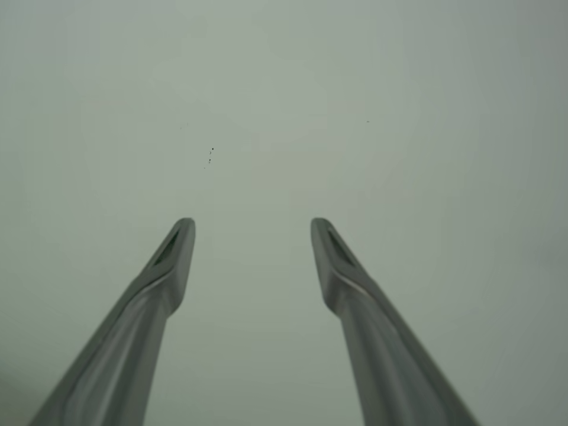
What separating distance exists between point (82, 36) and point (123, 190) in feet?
1.132

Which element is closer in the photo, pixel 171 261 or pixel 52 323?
pixel 171 261

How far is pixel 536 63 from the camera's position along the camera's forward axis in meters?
0.588

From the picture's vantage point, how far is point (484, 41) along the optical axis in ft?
1.968

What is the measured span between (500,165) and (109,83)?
785 mm

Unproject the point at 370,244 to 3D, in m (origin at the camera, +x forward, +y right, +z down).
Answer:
(0.575, 0.163, 0.059)

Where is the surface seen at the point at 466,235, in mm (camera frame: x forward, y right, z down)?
(571, 337, 41)

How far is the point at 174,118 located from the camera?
54.6 centimetres

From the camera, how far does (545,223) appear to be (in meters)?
0.565

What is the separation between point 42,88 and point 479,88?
35.33 inches

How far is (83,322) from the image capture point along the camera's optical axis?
0.576 metres

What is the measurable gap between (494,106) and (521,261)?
29.7cm

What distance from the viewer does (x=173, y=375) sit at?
0.557m

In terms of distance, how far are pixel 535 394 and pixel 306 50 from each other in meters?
0.755

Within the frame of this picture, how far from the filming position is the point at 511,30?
59.5cm

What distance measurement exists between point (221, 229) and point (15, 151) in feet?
1.858

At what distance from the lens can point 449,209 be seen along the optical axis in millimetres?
574

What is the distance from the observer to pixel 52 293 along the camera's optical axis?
0.587 m

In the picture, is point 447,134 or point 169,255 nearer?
point 169,255

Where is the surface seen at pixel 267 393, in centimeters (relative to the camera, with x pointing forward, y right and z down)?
(54.9, -3.1, 34.6)
